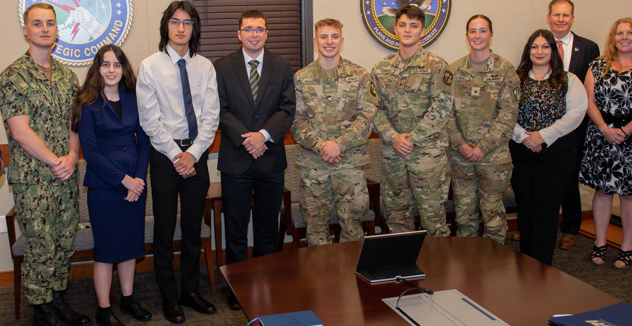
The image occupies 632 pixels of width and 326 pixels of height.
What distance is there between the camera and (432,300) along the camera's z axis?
6.67ft

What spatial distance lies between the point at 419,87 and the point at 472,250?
1498 mm

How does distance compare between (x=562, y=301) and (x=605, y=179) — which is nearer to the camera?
(x=562, y=301)

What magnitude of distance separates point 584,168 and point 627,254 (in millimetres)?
696

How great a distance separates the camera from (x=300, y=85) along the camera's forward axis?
3.74m

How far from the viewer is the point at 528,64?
13.5 feet

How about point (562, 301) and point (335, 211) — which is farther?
point (335, 211)

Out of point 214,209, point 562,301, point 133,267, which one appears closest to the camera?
point 562,301

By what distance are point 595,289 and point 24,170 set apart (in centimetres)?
266

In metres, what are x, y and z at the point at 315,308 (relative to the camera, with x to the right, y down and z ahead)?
(0.00, 0.47, 1.96)

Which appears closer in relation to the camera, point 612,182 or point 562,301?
point 562,301

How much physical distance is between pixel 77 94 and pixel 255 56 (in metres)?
1.04

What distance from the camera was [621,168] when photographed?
4.39 m

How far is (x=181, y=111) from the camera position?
3.41 metres

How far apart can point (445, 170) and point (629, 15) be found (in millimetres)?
2769

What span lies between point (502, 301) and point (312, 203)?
6.23 ft

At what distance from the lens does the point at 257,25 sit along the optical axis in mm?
3498

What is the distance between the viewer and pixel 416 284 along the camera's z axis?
2168 mm

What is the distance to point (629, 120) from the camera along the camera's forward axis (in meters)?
4.34

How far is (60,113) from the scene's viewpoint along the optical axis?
316cm

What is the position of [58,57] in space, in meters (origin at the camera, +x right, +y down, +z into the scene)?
(-1.82, -0.75, 4.17)

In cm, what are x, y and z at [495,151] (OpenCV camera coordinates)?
(115, -7, 400)

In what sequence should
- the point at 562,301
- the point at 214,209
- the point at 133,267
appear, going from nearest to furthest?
1. the point at 562,301
2. the point at 133,267
3. the point at 214,209
